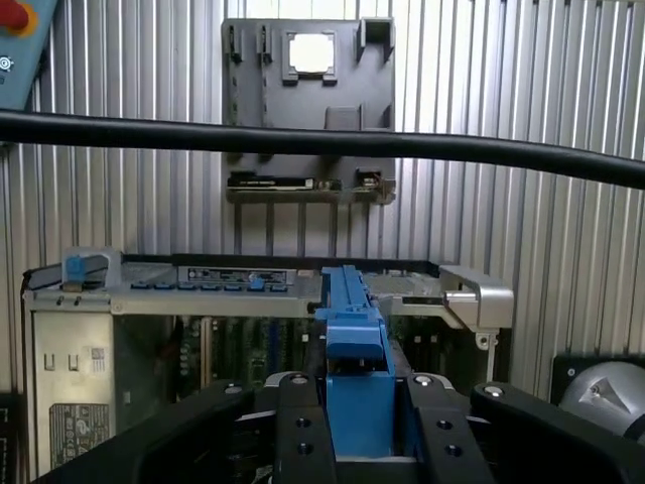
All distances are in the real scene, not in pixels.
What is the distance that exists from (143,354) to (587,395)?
1.775ft

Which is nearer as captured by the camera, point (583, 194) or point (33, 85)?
point (33, 85)

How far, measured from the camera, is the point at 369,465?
0.081m

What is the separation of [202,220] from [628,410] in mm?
566

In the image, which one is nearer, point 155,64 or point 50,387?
point 50,387

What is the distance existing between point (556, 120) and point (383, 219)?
0.255 metres

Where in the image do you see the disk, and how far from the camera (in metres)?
(353,323), 0.131 metres

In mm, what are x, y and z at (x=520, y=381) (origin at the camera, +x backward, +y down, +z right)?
(-523, 180, 264)

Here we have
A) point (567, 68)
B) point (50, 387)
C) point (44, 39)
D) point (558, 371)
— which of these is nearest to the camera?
point (50, 387)

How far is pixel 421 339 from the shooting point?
0.491m

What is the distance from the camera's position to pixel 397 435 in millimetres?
118

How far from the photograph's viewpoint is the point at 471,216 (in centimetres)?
50.5

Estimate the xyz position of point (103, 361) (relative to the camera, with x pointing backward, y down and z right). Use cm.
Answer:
(-33.4, 9.8, -18.6)

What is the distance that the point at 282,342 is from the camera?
489 millimetres

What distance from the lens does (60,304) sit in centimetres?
32.3

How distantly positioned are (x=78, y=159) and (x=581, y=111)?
62.9cm

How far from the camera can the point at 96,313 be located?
0.327 metres

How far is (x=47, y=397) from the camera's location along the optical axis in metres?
0.335
